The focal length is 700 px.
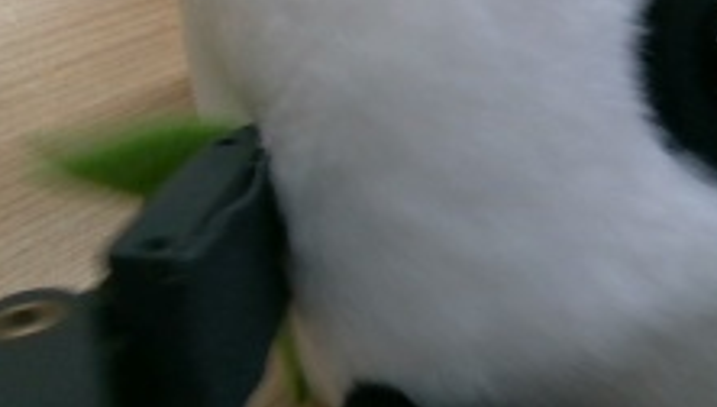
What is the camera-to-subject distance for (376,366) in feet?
0.270

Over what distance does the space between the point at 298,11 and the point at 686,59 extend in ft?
0.142

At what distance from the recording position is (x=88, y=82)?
0.160m

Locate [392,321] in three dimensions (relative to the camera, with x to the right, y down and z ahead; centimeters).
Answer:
(0.4, 1.3, 7.9)

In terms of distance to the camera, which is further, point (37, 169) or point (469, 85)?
point (37, 169)

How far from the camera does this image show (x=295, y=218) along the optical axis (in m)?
0.086

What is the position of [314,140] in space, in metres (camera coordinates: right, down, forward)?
(-0.005, -0.007, 0.081)

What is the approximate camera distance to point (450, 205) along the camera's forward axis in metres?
0.072

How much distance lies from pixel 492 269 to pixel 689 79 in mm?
28

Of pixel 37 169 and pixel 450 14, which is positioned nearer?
pixel 450 14

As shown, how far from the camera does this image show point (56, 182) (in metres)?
0.146

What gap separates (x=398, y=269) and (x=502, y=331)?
1.3 cm

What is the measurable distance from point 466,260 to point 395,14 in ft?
0.087

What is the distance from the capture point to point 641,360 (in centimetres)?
7.0

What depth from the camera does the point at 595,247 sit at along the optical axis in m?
0.068

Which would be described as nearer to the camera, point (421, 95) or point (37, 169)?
point (421, 95)

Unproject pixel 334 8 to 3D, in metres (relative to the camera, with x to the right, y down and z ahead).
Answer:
(-0.002, -0.022, 0.077)

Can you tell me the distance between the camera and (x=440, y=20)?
6.9 cm

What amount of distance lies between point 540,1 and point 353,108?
23 mm

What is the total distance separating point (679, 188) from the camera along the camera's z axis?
67 millimetres
